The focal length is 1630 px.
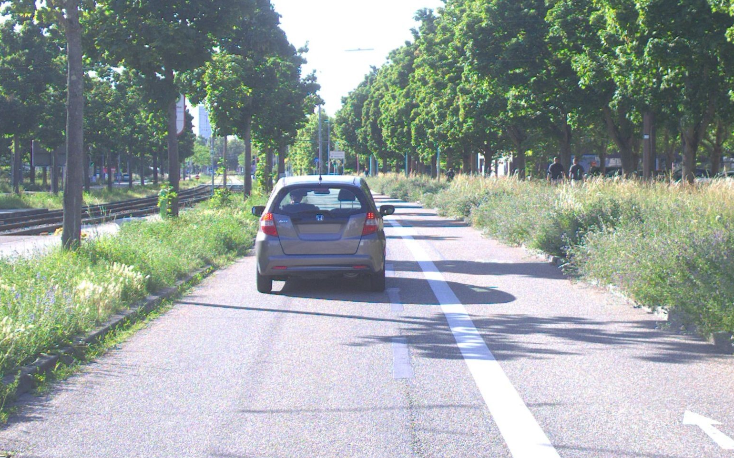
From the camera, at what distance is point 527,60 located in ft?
208

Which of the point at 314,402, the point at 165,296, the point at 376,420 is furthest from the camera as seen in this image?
the point at 165,296

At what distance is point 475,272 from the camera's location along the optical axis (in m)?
24.6

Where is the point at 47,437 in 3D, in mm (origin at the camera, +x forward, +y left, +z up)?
(9901, 1924, -1248)

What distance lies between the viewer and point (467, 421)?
10.3 m

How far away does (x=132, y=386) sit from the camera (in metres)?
12.1

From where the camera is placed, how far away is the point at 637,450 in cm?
905

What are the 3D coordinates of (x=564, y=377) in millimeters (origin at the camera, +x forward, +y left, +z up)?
(12230, -1479, -1108)

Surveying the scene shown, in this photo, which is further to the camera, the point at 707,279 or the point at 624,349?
the point at 707,279

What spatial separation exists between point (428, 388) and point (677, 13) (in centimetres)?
2927

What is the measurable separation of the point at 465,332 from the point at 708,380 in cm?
410

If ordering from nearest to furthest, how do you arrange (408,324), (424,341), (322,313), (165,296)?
(424,341), (408,324), (322,313), (165,296)

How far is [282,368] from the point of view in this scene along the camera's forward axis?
43.1 ft

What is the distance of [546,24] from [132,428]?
5485 centimetres

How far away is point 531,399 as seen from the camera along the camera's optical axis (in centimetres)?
1110

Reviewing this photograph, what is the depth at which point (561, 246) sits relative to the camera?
24.7m

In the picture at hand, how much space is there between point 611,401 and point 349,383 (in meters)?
2.18

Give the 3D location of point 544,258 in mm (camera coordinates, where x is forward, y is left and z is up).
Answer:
(28258, -3075, -503)

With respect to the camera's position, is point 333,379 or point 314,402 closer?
point 314,402

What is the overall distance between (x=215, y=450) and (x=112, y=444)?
0.70m

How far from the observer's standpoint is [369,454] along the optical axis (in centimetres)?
917

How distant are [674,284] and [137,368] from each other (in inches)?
251

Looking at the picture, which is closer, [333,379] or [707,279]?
[333,379]
